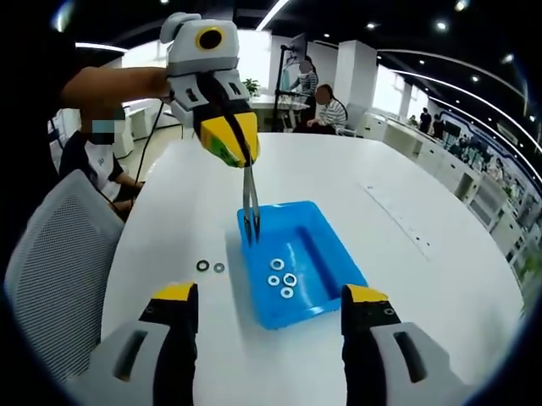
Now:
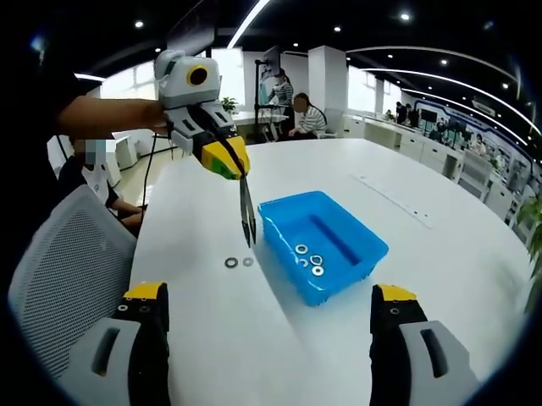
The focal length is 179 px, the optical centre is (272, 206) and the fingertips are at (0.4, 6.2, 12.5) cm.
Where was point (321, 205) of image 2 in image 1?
[310, 218]
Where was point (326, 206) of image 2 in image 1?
[315, 220]
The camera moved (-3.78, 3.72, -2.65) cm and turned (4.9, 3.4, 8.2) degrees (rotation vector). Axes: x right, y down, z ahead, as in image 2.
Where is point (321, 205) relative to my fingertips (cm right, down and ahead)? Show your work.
In image 1: (310, 218)
Lens distortion: small
Corrected for the turn = (310, 218) rotated by (-4.9, -3.4, -8.2) degrees = (302, 228)
Disparity in y = 228 - 205 = 23 px
Pixels from centre = 228 - 206 = 22 px
Depth = (focal length * move down - pixels from centre * move ahead) / disparity = (179 * 3.72 - 22 * (-2.65)) / 23 = (665.88 - (-58.3)) / 23 = 724.18 / 23 = 31.5 cm
Right of the camera ~ 8.9 cm
Down from the camera ~ -0.1 cm
Offset = (right, down, depth) - fingertips = (8.9, -0.1, 31.5) - (0.4, 6.2, 12.5) = (8.5, -6.3, 19.0) cm
Between the fingers? no
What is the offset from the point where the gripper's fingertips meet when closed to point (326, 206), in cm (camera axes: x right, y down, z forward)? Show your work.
In image 1: (315, 220)
Lens distortion: small
Corrected for the turn = (315, 220) rotated by (-4.9, -3.4, -8.2) degrees = (307, 230)
Disparity in y = 230 - 206 = 24 px
Pixels from centre = 230 - 206 = 24 px
Depth = (focal length * move down - pixels from centre * move ahead) / disparity = (179 * 3.72 - 24 * (-2.65)) / 24 = (665.88 - (-63.6)) / 24 = 729.48 / 24 = 30.4 cm
Right of the camera ~ 9.5 cm
Down from the camera ~ 0.0 cm
Offset = (right, down, depth) - fingertips = (9.5, 0.0, 30.4) - (0.4, 6.2, 12.5) = (9.1, -6.2, 17.9) cm
Between the fingers? no
